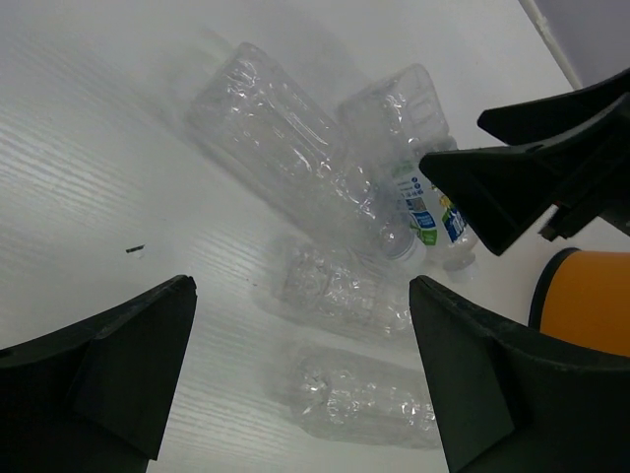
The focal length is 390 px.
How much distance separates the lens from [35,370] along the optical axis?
6.7cm

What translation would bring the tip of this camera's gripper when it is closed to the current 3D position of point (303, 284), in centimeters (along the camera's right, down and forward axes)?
(-0.5, 1.7, 15.9)

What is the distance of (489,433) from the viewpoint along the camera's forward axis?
0.08 meters

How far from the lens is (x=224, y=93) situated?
27.0cm

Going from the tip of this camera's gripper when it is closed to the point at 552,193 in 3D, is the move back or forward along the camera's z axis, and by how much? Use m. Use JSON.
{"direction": "forward", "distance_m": 0.049}

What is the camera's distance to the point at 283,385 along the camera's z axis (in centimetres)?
30.0

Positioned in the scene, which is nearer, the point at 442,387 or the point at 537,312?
the point at 442,387

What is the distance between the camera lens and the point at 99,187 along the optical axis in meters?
0.23

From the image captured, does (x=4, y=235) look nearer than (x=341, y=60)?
Yes

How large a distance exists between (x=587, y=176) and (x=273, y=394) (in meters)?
0.25

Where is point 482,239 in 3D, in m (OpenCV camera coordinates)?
(0.102, -0.001, 0.237)

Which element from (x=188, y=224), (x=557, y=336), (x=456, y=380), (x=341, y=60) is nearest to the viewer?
(x=456, y=380)

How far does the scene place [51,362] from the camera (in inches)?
2.80

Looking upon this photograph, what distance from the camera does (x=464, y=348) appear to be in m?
0.10

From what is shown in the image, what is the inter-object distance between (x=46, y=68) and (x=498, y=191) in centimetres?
26.6

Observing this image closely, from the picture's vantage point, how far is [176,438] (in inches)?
10.03

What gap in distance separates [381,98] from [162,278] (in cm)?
20.1

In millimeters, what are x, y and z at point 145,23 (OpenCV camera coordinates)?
(-109, -138, 241)

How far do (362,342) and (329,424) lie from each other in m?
0.07

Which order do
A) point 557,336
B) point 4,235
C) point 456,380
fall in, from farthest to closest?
1. point 557,336
2. point 4,235
3. point 456,380

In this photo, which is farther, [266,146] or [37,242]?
[266,146]

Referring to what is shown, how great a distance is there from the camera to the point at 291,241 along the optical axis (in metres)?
0.30

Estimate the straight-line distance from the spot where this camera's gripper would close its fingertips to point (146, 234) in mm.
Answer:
141

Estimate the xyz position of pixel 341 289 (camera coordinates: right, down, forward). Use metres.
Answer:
(0.020, 0.040, 0.330)

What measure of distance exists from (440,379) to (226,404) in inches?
7.97

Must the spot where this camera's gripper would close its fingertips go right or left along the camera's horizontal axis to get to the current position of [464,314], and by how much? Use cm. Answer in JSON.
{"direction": "right", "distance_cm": 4.4}

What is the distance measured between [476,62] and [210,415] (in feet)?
1.47
